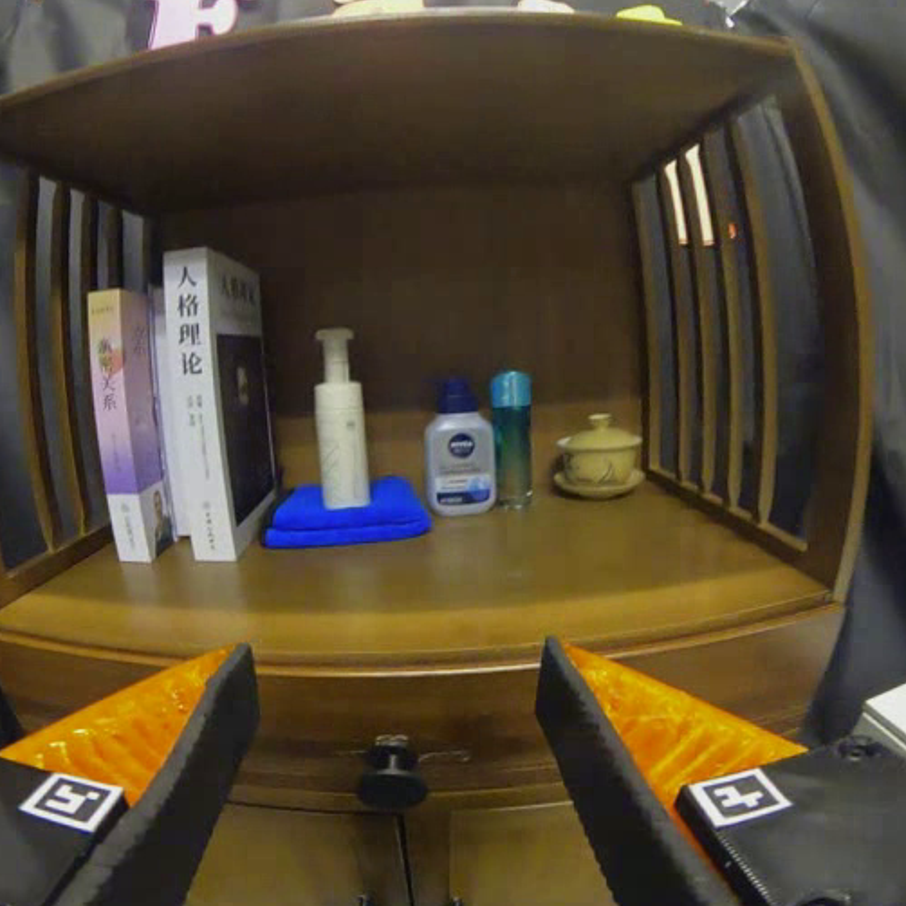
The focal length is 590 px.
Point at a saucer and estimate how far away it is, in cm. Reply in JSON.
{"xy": [580, 489], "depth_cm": 52.9}
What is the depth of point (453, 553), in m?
0.42
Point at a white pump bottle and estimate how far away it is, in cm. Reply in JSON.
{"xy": [340, 417], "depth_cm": 50.6}
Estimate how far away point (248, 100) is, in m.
0.33
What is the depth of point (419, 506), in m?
0.48
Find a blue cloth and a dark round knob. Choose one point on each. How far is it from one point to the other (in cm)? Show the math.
Blue cloth: pixel (307, 526), depth ≈ 45.1 cm
Dark round knob: pixel (396, 787), depth ≈ 23.9 cm
Offset in the image plane ≈ 13.5 cm
Depth offset = 45.1 - 23.9 = 21.2 cm
Straight-line distance = √(offset in the image plane² + depth offset²) = √(13.5² + 21.2²) = 25.1 cm
